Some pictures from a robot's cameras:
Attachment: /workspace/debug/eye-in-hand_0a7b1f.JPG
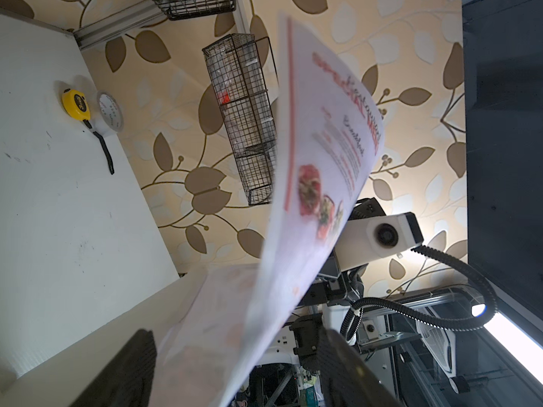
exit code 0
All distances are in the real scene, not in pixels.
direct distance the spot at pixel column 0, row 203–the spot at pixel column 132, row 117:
0.45 m
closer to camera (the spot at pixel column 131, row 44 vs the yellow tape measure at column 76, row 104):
the yellow tape measure at column 76, row 104
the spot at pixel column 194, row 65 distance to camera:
0.67 m
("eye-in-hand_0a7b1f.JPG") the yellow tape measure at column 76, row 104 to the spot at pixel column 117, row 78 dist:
0.23 m
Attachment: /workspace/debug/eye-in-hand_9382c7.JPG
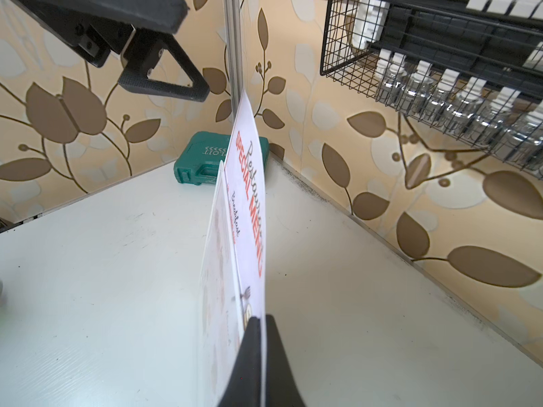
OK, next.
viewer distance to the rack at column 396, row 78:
0.24 m
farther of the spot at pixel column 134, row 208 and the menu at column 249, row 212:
the spot at pixel column 134, row 208
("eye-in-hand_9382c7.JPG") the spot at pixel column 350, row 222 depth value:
0.56 m
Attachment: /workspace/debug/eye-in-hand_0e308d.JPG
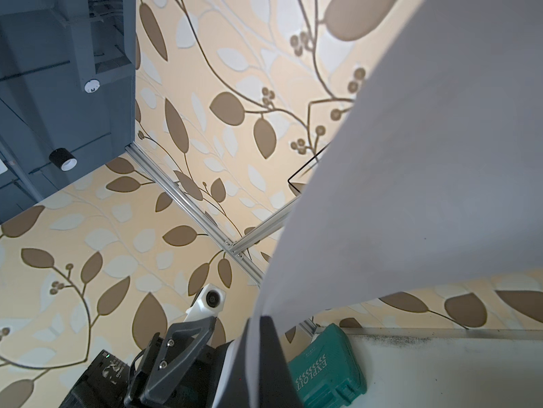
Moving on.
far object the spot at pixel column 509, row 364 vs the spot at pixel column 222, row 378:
the spot at pixel column 509, row 364
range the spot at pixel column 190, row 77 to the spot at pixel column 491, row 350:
0.79 m
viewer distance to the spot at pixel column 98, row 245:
0.72 m
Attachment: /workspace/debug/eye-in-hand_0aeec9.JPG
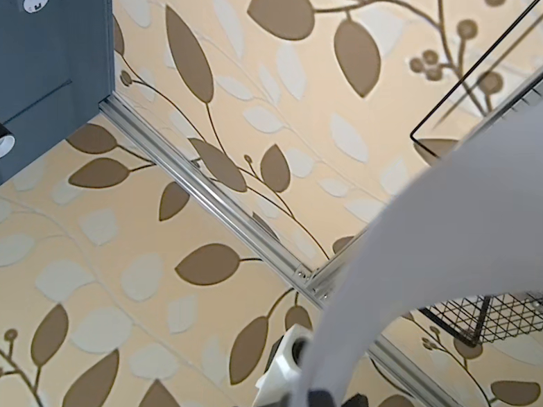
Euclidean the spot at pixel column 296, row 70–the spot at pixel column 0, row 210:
0.65 m
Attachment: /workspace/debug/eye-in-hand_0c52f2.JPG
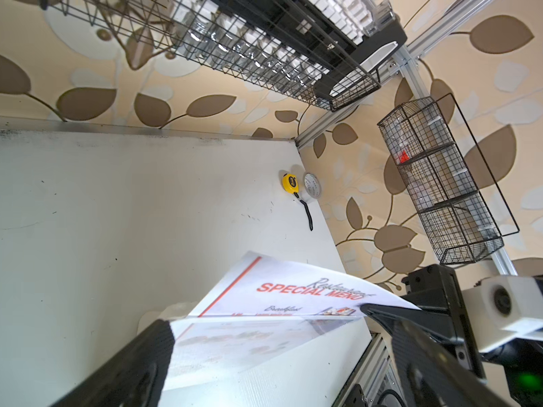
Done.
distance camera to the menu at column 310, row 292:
0.17 m
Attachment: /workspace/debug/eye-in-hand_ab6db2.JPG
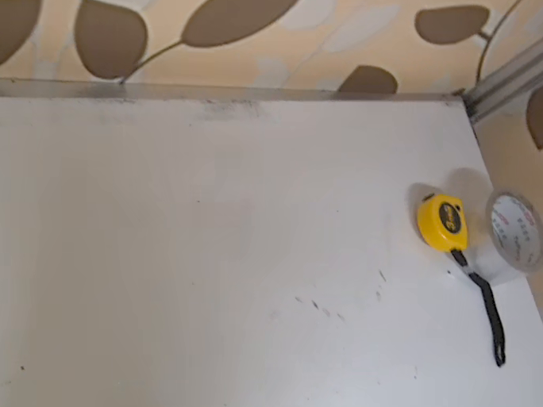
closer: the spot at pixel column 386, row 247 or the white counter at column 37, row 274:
the white counter at column 37, row 274
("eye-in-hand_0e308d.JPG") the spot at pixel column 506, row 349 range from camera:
0.43 m
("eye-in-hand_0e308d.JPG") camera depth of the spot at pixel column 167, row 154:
0.78 m
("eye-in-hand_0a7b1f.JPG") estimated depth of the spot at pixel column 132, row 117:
0.70 m
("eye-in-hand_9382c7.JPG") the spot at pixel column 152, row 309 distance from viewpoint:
0.41 m
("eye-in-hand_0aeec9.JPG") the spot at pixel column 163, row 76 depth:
0.82 m
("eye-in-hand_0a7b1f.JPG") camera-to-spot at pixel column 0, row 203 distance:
0.32 m
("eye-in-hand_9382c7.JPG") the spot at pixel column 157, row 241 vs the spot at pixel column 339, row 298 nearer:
the spot at pixel column 339, row 298
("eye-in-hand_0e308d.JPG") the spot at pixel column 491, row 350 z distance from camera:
0.44 m
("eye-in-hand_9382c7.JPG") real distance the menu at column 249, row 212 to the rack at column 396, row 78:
0.22 m
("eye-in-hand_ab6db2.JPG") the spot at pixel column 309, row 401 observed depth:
0.50 m
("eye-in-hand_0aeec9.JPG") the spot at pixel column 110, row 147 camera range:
1.00 m
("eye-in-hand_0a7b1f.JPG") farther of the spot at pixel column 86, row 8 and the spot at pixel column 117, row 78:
the spot at pixel column 117, row 78
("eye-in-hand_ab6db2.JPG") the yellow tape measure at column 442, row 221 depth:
0.66 m
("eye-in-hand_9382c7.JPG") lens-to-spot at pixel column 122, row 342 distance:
0.38 m
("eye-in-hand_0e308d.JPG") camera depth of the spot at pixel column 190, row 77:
0.52 m
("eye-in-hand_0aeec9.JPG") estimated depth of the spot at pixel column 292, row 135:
0.67 m
